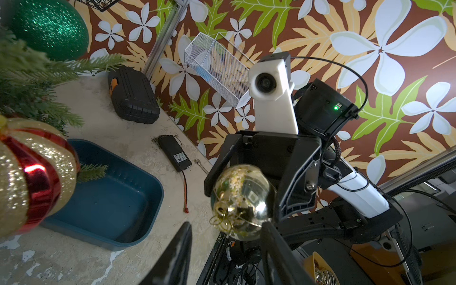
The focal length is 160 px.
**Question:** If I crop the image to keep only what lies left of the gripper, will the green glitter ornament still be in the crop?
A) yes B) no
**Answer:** A

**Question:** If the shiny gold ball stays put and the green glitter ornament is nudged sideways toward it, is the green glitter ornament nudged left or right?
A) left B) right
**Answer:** B

